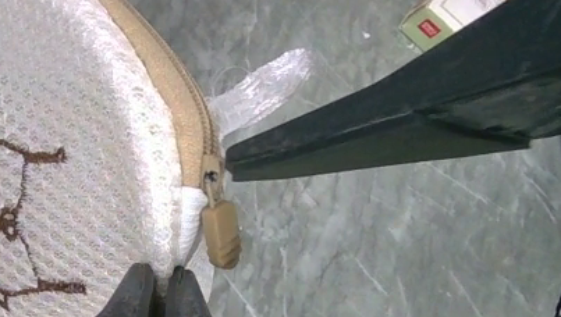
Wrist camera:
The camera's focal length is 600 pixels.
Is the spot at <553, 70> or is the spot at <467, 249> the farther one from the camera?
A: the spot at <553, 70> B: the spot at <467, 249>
B

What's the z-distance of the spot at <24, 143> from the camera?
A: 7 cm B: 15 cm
B

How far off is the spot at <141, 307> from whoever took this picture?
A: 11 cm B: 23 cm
A

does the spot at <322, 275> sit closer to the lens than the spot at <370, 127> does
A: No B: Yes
A

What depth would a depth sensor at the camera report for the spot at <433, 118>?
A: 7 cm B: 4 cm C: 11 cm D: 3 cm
C

